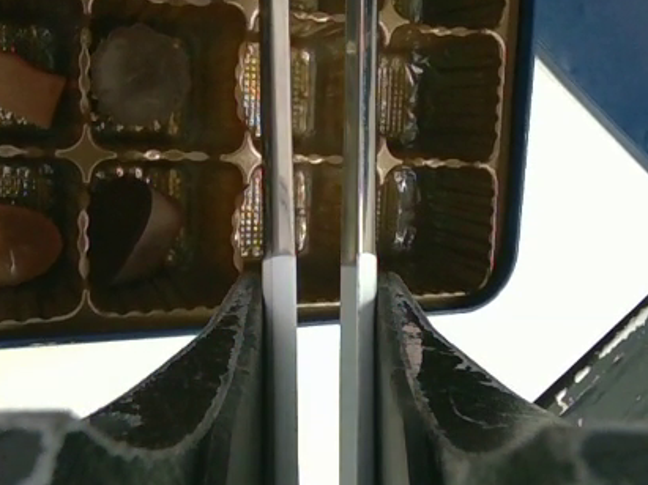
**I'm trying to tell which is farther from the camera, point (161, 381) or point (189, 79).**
point (189, 79)

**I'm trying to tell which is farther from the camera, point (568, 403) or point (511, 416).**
point (568, 403)

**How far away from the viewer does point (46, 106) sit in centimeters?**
20 cm

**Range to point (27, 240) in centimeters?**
19 cm

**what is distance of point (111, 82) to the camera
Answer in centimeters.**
20 cm

